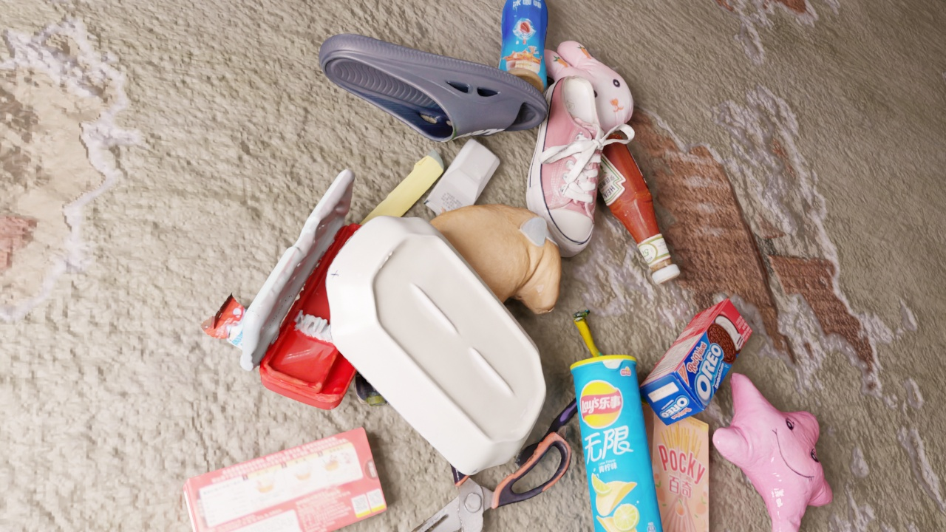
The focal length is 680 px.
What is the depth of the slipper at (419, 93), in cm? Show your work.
Edge pixels: (319, 65), (545, 118)
True size across the line of sight ≈ 26.4 cm
Size in the image = √((545 - 319)² + (118 - 65)²) = 232 px
Distance from the camera = focal length × true size / size in the image = 680 × 26.4 / 232 = 77.4 cm
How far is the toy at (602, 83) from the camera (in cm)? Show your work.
Edge pixels: (557, 47), (630, 119)
True size across the line of sight ≈ 14.4 cm
Size in the image = √((630 - 557)² + (119 - 47)²) = 103 px
Distance from the camera = focal length × true size / size in the image = 680 × 14.4 / 103 = 95.1 cm
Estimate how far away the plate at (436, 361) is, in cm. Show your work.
Edge pixels: (342, 245), (522, 445)
True size across the line of sight ≈ 24.3 cm
Size in the image = √((522 - 342)² + (445 - 245)²) = 269 px
Distance from the camera = focal length × true size / size in the image = 680 × 24.3 / 269 = 61.4 cm
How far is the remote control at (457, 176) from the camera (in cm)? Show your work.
Edge pixels: (486, 147), (437, 215)
True size across the line of sight ≈ 9.7 cm
Size in the image = √((486 - 437)² + (215 - 147)²) = 84 px
Distance from the camera = focal length × true size / size in the image = 680 × 9.7 / 84 = 78.5 cm
